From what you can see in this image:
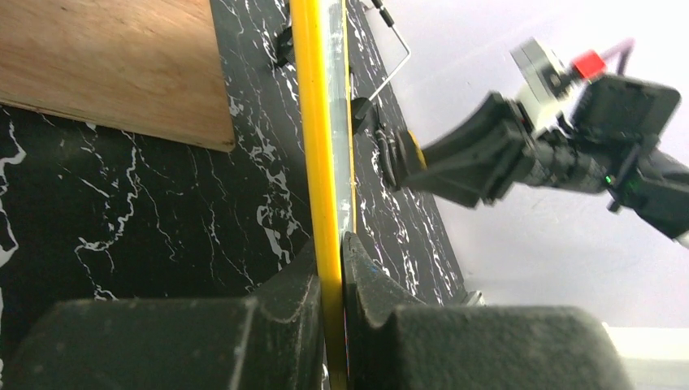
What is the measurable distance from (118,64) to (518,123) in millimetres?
332

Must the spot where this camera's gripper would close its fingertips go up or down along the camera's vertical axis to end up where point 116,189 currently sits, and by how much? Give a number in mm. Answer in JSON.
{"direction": "up", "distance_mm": 23}

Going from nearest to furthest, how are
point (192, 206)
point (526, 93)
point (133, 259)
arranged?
point (133, 259) → point (192, 206) → point (526, 93)

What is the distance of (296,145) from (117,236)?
0.752 ft

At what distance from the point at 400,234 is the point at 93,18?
1.501ft

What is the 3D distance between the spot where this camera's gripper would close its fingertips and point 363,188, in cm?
37.0

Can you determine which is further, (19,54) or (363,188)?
(363,188)

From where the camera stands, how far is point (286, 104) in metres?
0.423

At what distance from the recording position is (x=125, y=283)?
20.9cm

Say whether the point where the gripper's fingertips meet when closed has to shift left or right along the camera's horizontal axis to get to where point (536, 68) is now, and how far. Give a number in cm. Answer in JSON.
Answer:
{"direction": "right", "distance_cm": 16.6}

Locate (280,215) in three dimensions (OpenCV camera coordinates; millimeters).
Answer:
(-56, 17, 345)

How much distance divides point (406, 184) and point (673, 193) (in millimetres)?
242

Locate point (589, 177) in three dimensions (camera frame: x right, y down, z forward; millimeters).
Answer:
(253, -21, 350)

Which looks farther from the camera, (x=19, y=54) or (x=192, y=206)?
(x=192, y=206)

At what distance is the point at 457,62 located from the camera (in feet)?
2.608

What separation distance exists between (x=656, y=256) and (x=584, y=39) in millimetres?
428

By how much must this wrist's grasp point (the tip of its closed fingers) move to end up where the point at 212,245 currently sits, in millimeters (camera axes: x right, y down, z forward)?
(-94, 18, 119)

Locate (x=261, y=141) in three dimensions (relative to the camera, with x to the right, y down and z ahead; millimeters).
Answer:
(-79, -58, 359)

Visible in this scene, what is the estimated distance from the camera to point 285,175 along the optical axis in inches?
14.70

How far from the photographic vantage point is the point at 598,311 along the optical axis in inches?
27.01

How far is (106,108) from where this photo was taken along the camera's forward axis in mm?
224

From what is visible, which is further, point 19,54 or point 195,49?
point 195,49

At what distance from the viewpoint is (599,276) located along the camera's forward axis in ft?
2.236

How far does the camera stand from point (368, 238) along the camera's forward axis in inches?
18.63

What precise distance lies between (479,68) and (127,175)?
2.472 ft

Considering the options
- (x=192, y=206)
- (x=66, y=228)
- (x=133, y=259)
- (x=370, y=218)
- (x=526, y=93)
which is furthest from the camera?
(x=370, y=218)

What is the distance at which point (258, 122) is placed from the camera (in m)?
0.368
